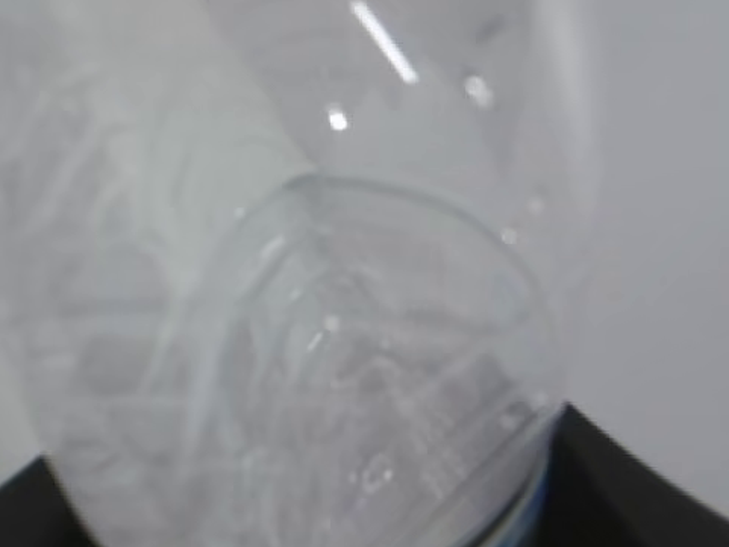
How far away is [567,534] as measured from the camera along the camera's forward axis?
89 millimetres

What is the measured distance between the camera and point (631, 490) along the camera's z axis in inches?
3.24

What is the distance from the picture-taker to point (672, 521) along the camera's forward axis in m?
0.077

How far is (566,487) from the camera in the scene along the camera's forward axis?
0.090 metres

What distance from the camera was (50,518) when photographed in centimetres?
7.6

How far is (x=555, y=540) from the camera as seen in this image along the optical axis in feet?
0.303

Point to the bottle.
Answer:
[287,343]

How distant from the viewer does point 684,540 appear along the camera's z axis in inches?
2.90
